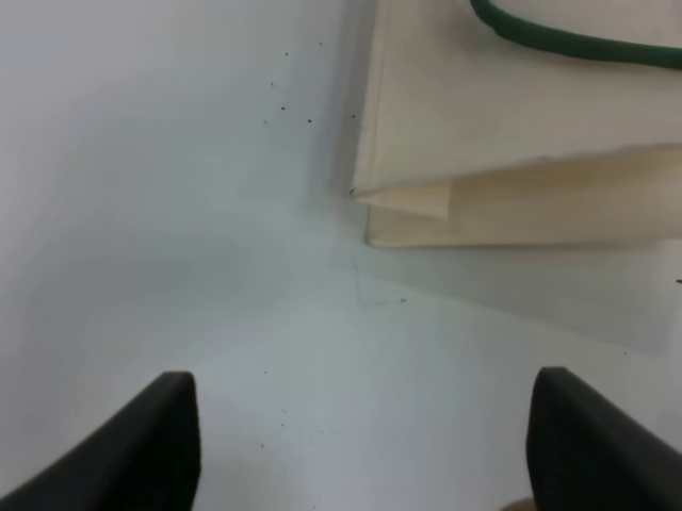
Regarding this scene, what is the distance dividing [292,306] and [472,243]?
120 mm

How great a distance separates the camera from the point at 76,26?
51.7 centimetres

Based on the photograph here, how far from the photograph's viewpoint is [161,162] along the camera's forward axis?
44.9cm

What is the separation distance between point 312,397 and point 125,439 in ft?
0.902

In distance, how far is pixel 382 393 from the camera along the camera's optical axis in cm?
36.7

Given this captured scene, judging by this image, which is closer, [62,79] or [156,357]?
[156,357]

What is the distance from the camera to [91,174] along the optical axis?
0.441 metres

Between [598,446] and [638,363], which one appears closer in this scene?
[598,446]

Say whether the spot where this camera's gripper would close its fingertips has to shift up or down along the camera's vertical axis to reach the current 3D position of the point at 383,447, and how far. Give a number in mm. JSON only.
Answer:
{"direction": "down", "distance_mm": 72}

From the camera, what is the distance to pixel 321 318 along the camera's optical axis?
15.36 inches

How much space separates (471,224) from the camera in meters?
0.398

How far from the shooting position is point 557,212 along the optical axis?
0.390 metres

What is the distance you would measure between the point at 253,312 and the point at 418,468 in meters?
0.132

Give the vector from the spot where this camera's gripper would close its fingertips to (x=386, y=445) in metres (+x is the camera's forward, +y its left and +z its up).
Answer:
(0.228, -0.018, -0.071)

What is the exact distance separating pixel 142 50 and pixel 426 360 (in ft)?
1.075

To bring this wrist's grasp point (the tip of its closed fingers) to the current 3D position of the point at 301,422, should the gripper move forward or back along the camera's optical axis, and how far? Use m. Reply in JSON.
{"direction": "forward", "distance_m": 0.233}

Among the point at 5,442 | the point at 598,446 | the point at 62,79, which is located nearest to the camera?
the point at 598,446

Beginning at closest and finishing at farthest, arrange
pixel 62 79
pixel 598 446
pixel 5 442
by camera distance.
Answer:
1. pixel 598 446
2. pixel 5 442
3. pixel 62 79

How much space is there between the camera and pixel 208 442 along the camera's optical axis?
349 millimetres

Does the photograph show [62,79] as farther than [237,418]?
Yes

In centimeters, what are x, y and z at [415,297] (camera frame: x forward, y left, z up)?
(40.0, -4.2, -2.4)

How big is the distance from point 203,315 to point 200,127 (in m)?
0.152

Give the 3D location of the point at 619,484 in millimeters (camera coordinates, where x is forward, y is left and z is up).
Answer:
(89, -37, -31)

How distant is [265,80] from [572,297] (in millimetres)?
272

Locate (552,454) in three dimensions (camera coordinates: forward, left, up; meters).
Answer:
(0.112, -0.035, -0.033)

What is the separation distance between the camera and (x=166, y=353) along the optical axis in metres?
0.375

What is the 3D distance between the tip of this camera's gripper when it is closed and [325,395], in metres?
0.246
